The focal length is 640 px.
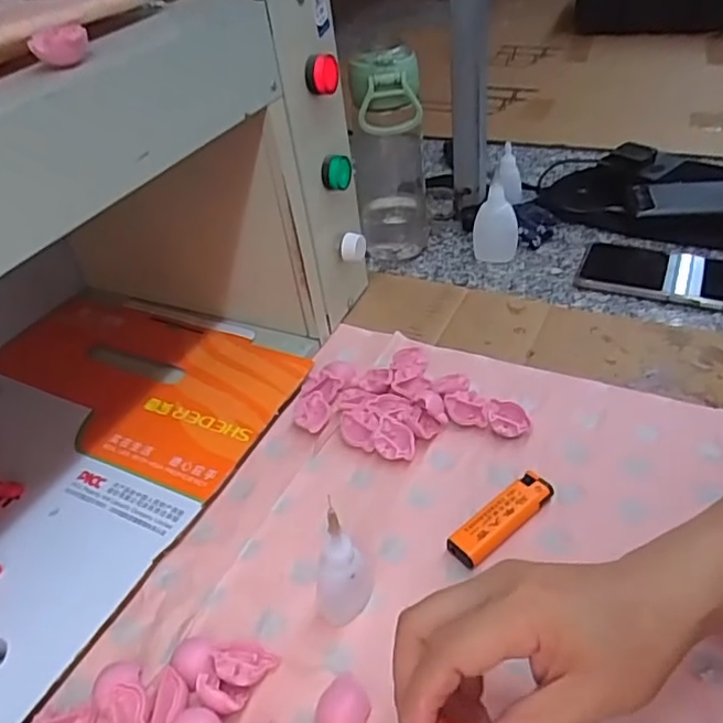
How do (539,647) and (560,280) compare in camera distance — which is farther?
(560,280)

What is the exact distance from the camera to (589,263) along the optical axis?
2.014 ft

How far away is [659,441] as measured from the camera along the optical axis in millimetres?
455

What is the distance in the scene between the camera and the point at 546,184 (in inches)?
29.71

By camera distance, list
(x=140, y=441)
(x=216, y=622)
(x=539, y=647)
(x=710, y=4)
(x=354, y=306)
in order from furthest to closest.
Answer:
1. (x=710, y=4)
2. (x=354, y=306)
3. (x=140, y=441)
4. (x=216, y=622)
5. (x=539, y=647)

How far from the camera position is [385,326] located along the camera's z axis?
0.593 meters

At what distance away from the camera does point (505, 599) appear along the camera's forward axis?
0.813ft

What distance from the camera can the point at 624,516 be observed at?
0.413 m

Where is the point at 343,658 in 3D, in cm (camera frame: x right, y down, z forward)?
(-1.0, 16.9, 36.3)

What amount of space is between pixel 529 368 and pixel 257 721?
0.329m

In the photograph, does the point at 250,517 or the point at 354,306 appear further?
the point at 354,306

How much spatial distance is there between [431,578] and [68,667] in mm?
217

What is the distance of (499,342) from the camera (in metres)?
0.555

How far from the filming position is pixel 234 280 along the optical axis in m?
0.566

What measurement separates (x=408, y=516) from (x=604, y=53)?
35.39 inches

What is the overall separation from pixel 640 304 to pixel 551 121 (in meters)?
0.446

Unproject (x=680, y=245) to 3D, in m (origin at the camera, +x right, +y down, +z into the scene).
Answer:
(0.321, -0.117, 0.641)

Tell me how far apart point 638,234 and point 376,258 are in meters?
0.274

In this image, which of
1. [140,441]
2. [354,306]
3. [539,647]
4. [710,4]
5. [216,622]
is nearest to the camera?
[539,647]

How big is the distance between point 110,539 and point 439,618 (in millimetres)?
261

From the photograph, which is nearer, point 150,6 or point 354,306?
point 150,6

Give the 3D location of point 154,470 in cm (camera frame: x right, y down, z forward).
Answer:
(-15.1, 8.0, 46.8)

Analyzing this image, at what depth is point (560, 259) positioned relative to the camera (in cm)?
64.9
